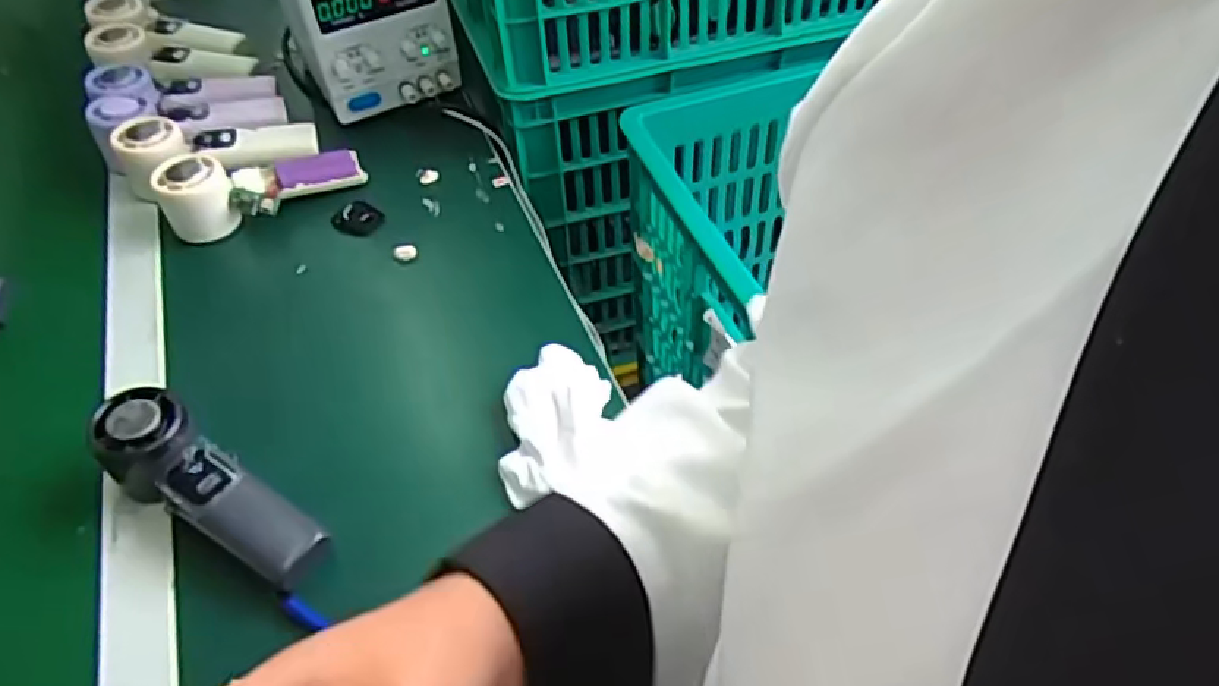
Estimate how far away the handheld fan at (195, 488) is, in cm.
51.1
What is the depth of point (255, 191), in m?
0.682
